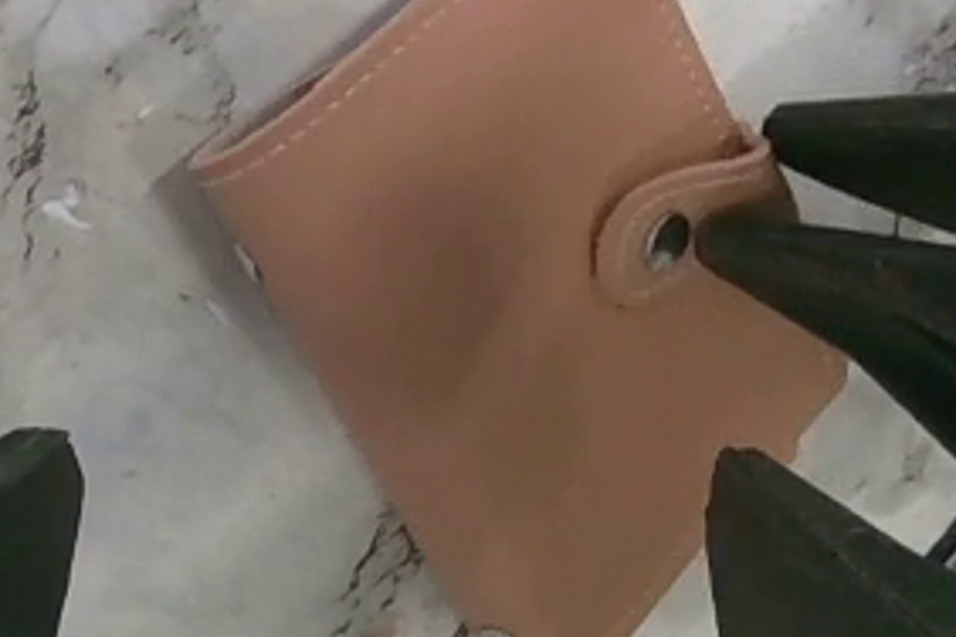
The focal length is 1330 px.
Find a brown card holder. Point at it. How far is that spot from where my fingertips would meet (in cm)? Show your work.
Where the fingertips would meet: at (379, 482), depth ≈ 14.9 cm
Brown card holder: at (469, 215), depth ≈ 18.4 cm
Ahead = object depth − fingertip depth = 18.4 − 14.9 = 3.5 cm
Right of the fingertips ≈ 1.1 cm
Down from the fingertips ≈ -3.2 cm
Total distance = √(ahead² + right² + down²) = √(3.5² + 1.1² + (-3.2)²) = 4.9 cm
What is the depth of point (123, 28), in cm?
17.2
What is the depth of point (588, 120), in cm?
19.2
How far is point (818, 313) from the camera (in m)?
0.195
